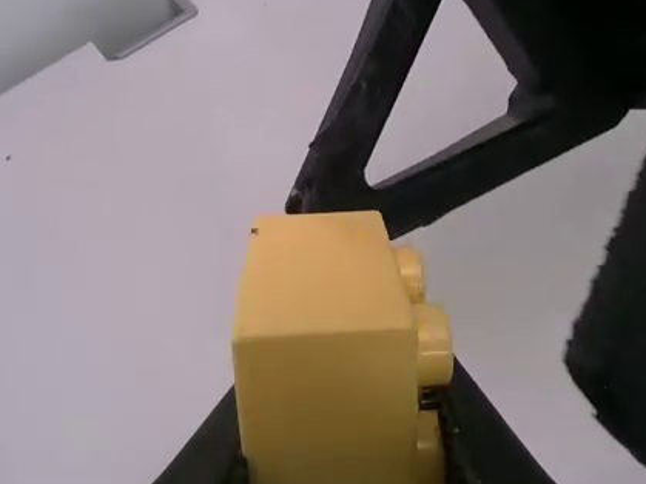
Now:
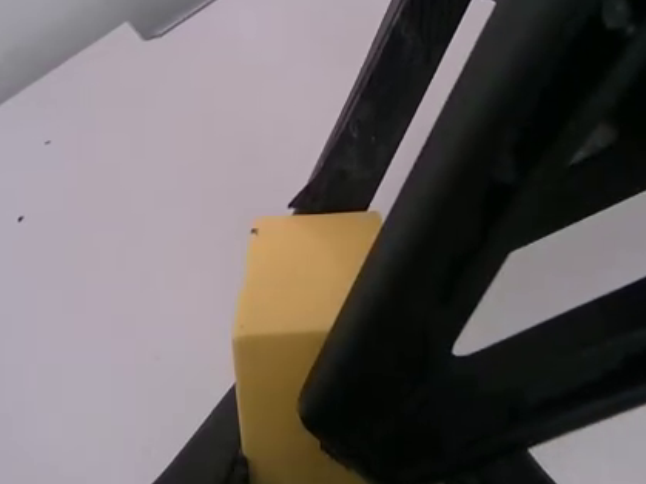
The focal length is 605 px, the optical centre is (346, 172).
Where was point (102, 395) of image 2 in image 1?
[58, 407]
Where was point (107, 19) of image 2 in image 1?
[68, 41]
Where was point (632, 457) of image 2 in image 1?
[554, 463]
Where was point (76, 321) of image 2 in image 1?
[33, 335]
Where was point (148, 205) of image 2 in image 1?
[108, 223]
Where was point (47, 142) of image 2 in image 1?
[7, 158]
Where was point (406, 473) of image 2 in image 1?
moved
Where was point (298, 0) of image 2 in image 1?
[260, 30]
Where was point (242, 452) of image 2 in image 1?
on the gripper
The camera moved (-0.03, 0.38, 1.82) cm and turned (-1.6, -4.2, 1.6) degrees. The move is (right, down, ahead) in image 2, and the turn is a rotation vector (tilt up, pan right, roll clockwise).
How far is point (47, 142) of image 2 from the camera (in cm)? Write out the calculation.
Match in image 1: (7, 158)
Lens distortion: small
With the camera's turn undone = (7, 158) rotated by (1.6, 4.2, -1.6) degrees = (62, 150)
Disparity in x = 62 − 47 = 15 px
Pixels from centre = 62 − 346 = -284 px
Depth = (focal length × move right − pixels from centre × move ahead) / disparity = (605 × (-0.03) − (-284) × 1.82) / 15 = (-18.15 − (-516.88)) / 15 = 498.73 / 15 = 33.2 cm
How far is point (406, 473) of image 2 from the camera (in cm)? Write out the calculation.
Match in image 1: it moved, so can't triangulate
Depth by eye ≈ 6.1 cm
